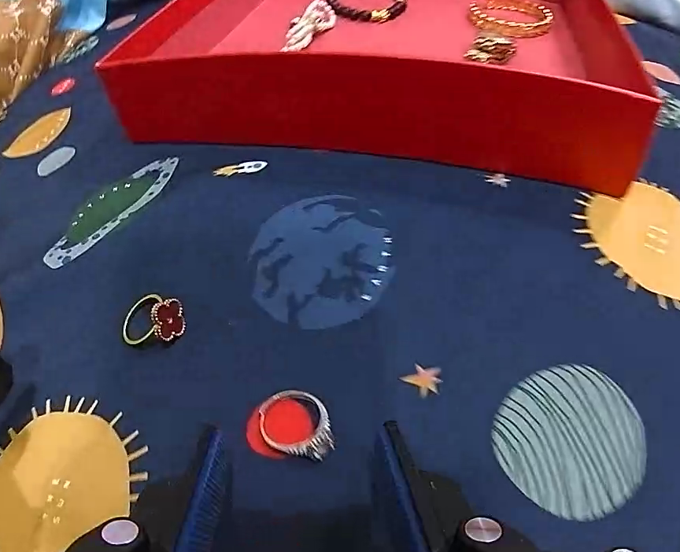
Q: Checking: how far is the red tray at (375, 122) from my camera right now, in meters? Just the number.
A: 0.188
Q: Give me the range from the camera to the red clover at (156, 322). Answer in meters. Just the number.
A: 0.160
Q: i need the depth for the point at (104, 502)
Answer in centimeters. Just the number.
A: 12.2
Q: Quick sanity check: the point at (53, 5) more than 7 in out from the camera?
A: yep
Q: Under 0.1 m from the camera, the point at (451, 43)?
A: nope
